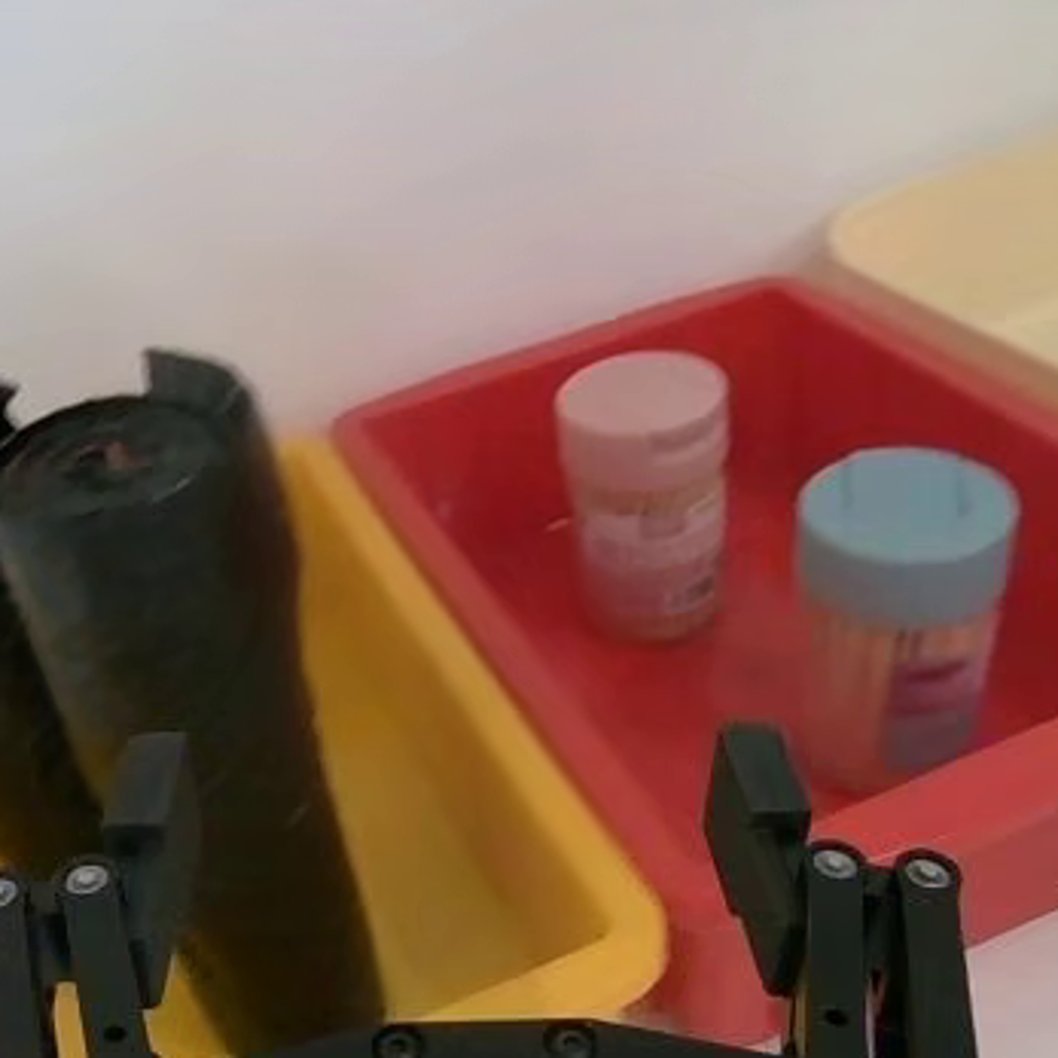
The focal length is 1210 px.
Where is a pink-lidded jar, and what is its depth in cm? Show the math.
Position in the image: (641, 419)
Opposite edges: (641, 352), (641, 638)
Apparent size = 638 - 352 = 286 px
Real size ~ 8.8 cm
Depth = focal length * real size / apparent size = 1210 * 8.8 / 286 = 37.2 cm
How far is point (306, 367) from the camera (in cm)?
40.5
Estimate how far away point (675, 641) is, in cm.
38.4
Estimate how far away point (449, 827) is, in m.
0.342
